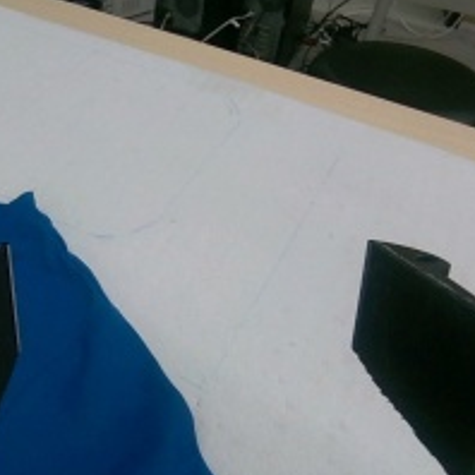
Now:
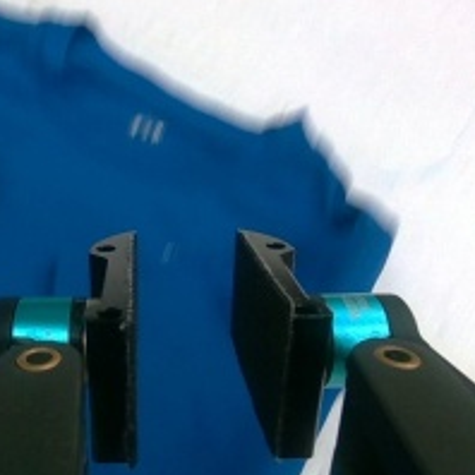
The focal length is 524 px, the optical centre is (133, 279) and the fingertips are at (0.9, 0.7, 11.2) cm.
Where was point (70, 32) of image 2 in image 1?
out of view
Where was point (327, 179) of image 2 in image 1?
[48, 237]
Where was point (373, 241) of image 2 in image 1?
[91, 284]
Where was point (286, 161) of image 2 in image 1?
[15, 226]
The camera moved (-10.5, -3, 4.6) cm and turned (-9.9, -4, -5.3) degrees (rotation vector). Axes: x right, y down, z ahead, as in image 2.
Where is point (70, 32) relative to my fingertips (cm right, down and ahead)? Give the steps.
Match in image 1: out of view, so can't triangulate
Depth by eye: about 26.9 cm
Right of the camera = (x - centre x) * depth / focal length = (70 - 133) * 26.9 / 524 = -3.2 cm
Down from the camera = (y - centre y) * depth / focal length = (32 - 279) * 26.9 / 524 = -12.7 cm
From the fingertips = (right, down, depth) - fingertips = (-3.2, -12.7, 26.9) - (0.9, 0.7, 11.2) = (-4.1, -13.4, 15.7) cm
Would the fingertips close on that exact spot? no
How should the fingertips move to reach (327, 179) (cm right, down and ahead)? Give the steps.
Match in image 1: (48, 237)
Lens distortion: small
With the camera's turn undone = (48, 237) rotated by (9.9, 4, 5.3) degrees = (92, 138)
Shift in x = 92 - 327 = -235 px
Pixels from centre = 92 - 133 = -41 px
Depth = (focal length * move right - pixels from centre * move ahead) / shift = (524 * (-10.5) - (-41) * 4.6) / (-235) = (-5502 - (-188.6)) / (-235) = -5313.4 / (-235) = 22.6 cm
Right of the camera = (x - centre x) * depth / focal length = (327 - 133) * 22.6 / 524 = 8.4 cm
Down from the camera = (y - centre y) * depth / focal length = (179 - 279) * 22.6 / 524 = -4.3 cm
From the fingertips = (right, down, depth) - fingertips = (8.4, -4.3, 22.6) - (0.9, 0.7, 11.2) = (7.5, -5.0, 11.4) cm
Would the fingertips close on that exact spot? no
